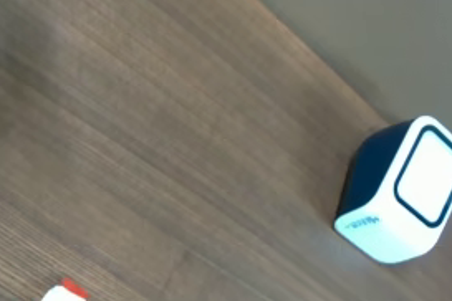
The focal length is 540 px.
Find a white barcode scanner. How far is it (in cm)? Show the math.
Position in the image: (408, 174)
Edge pixels: (369, 255), (434, 119)
Size in the image = sqrt((434 - 369)^2 + (255 - 119)^2) = 151 px
Physical size: about 14.3 cm
Depth = focal length * physical size / size in the image = 540 * 14.3 / 151 = 51.1 cm
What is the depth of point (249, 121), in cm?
50.3
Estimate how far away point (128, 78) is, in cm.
44.4
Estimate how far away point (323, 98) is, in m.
0.57
